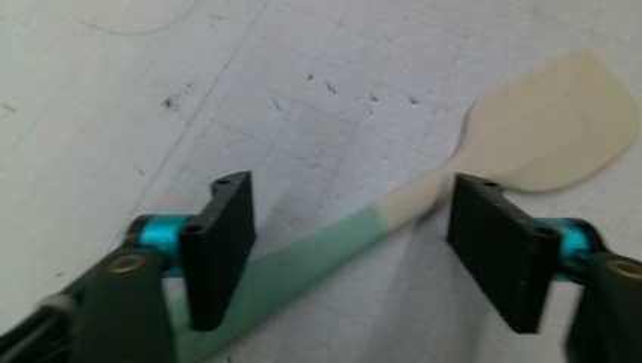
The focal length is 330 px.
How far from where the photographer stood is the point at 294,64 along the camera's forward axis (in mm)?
125

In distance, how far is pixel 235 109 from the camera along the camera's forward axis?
0.389 ft

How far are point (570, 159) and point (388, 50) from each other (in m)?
0.076

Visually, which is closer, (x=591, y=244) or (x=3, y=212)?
(x=591, y=244)

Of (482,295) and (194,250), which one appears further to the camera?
(482,295)

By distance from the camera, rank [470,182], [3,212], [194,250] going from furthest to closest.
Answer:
[3,212] > [470,182] > [194,250]

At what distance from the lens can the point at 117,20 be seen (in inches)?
5.15

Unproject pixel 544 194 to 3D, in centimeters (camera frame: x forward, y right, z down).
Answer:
(11.0, 7.5, 0.5)

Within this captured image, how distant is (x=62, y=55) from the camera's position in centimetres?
12.5

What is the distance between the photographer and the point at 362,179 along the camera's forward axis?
111 millimetres

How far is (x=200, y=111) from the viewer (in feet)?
0.388

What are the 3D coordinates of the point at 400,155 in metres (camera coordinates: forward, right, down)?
(0.114, 0.027, -0.009)

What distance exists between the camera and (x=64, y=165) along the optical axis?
11.1cm

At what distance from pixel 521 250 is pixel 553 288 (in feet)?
0.130

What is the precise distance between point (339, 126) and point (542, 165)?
72mm

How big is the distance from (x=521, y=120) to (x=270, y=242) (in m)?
0.099

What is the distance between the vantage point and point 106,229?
0.342 feet
